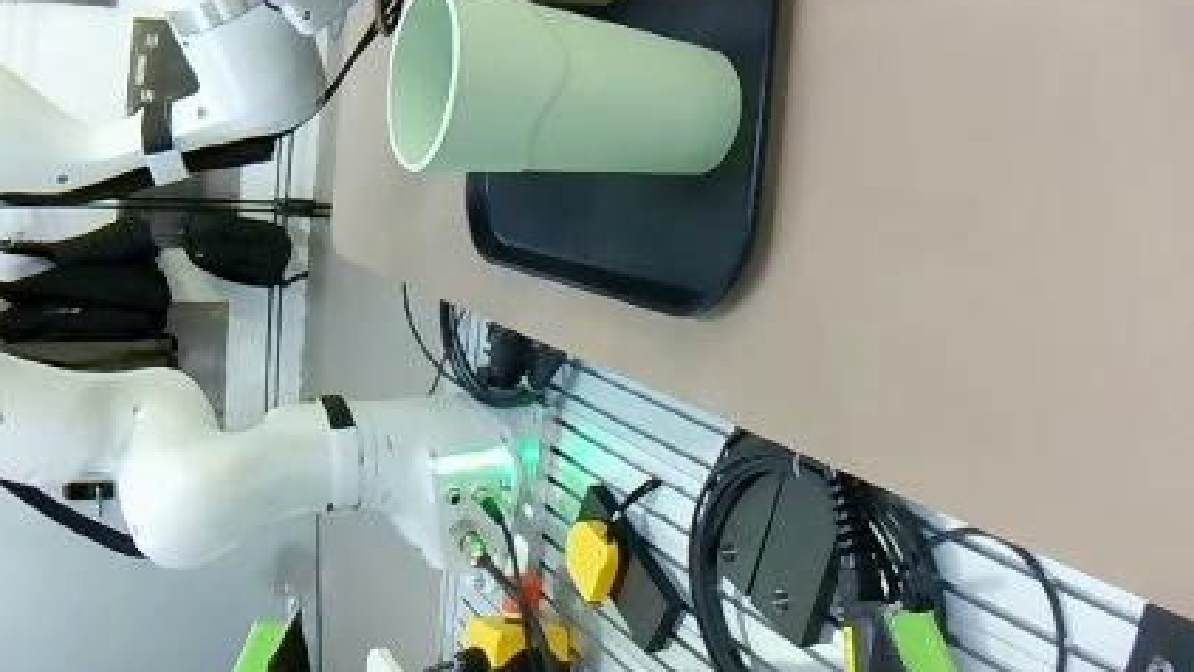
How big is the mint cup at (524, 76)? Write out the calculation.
True size ≈ 17.2 cm
Opposite edges: (390, 75), (737, 79)
Size in the image = √((737 − 390)² + (79 − 75)²) = 347 px
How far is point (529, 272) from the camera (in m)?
0.670
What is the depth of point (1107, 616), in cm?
45.8
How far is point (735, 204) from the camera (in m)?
0.503
